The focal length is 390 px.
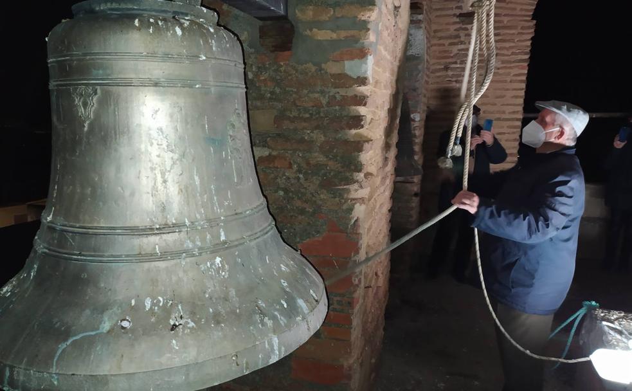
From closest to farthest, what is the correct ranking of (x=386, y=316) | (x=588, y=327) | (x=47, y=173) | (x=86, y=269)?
1. (x=86, y=269)
2. (x=47, y=173)
3. (x=588, y=327)
4. (x=386, y=316)

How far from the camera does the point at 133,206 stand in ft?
2.83

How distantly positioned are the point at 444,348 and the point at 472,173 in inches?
77.7

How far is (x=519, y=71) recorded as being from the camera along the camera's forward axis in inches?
198

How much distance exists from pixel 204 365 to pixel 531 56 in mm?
10848

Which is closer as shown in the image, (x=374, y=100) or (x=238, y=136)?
(x=238, y=136)

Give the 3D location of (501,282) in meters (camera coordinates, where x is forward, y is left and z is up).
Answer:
(2.47, -1.17, -0.55)

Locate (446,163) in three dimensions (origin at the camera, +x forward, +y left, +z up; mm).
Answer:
(2090, -695, 169)

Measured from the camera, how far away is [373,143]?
82.5 inches

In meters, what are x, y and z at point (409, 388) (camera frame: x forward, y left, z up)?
(3.02, -0.72, -1.48)

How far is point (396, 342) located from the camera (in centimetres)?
358

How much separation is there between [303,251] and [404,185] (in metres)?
2.97

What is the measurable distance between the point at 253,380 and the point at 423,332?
6.55 feet

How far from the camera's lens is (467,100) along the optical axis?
1732 millimetres

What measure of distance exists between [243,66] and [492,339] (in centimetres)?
355

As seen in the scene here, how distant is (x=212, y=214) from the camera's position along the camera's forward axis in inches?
36.5

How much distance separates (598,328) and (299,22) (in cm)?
222

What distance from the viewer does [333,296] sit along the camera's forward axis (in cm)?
212

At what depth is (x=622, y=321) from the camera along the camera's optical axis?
2119 millimetres

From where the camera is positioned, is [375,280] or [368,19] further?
[375,280]

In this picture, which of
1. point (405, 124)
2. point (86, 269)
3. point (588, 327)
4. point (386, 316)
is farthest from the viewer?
point (386, 316)

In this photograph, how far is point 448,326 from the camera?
12.6 feet

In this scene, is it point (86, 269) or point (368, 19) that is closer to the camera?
point (86, 269)
